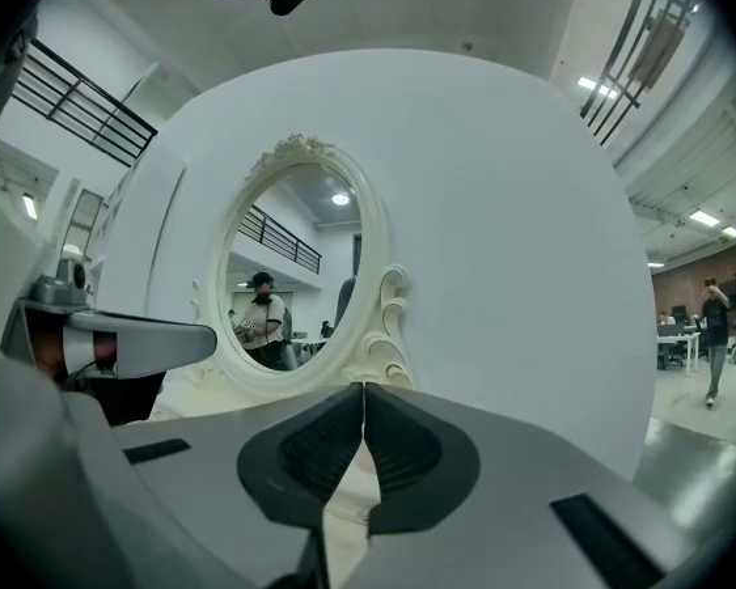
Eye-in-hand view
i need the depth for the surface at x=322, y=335 approx. 41.2 centimetres
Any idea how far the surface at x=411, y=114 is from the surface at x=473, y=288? approx. 52.0 centimetres
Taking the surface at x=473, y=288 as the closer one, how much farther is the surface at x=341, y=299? approx. 6.8 centimetres
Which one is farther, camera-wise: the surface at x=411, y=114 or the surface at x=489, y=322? the surface at x=411, y=114
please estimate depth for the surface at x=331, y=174 approx. 47.1 centimetres
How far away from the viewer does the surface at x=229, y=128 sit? approx. 65.5 centimetres
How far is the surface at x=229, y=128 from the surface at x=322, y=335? approx. 108.3 centimetres
